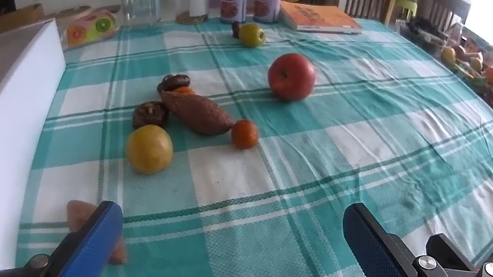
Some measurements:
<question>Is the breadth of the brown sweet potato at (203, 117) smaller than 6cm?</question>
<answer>Yes</answer>
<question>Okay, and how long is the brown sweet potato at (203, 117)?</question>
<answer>I'd say 8.9cm.</answer>
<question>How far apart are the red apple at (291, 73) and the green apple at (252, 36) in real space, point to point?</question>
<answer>It's about 18.5cm.</answer>
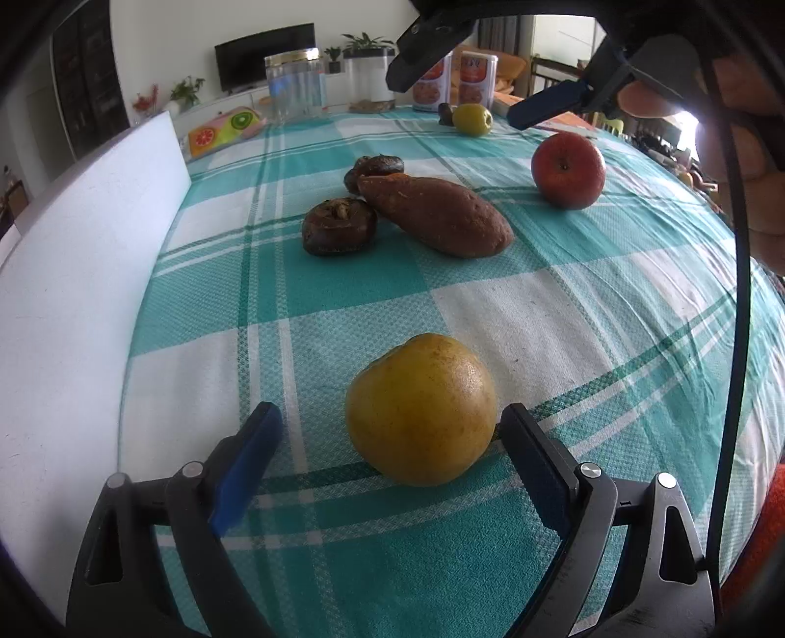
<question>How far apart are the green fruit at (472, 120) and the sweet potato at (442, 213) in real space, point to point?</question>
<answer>It's about 25.7cm.</answer>
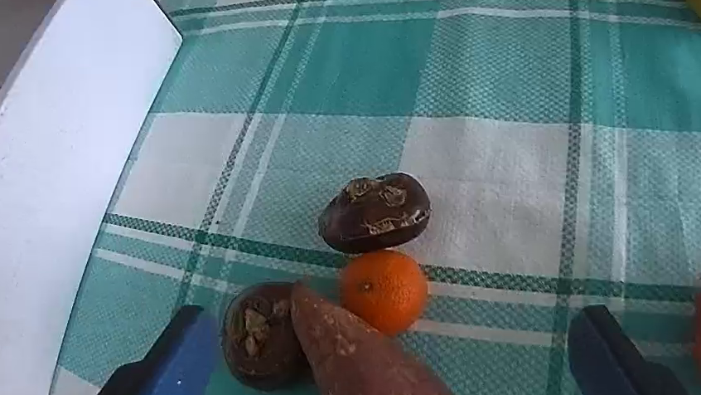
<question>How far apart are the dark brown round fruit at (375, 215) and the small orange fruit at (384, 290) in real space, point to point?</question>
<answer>It's about 2.9cm.</answer>
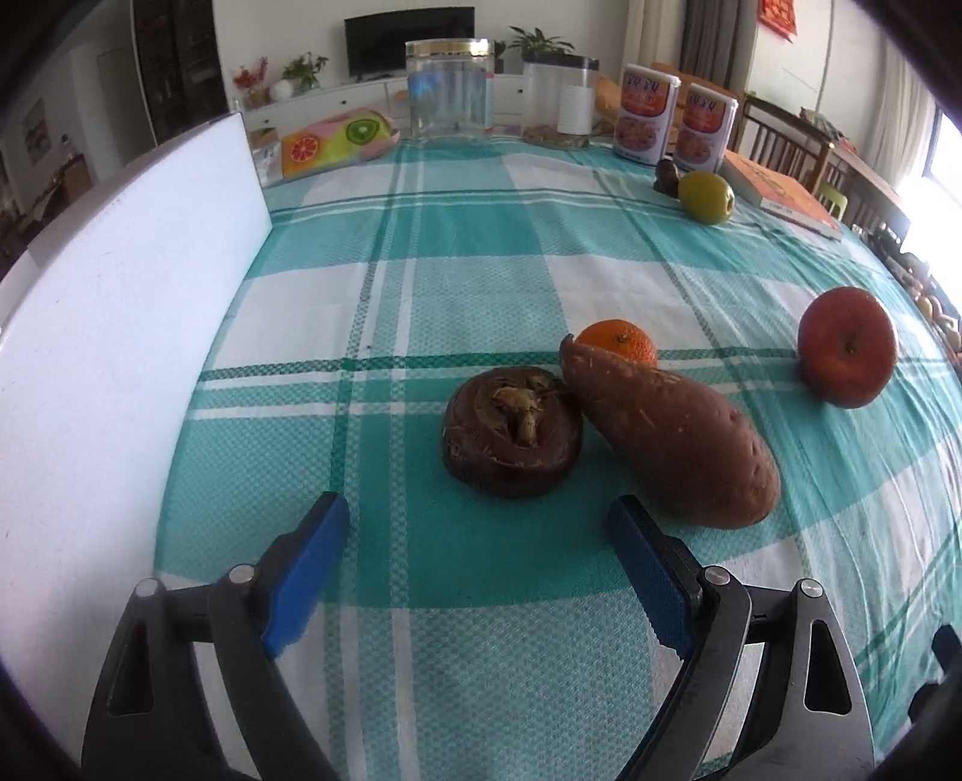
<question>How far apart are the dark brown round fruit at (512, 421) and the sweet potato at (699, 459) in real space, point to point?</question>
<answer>It's about 5.8cm.</answer>
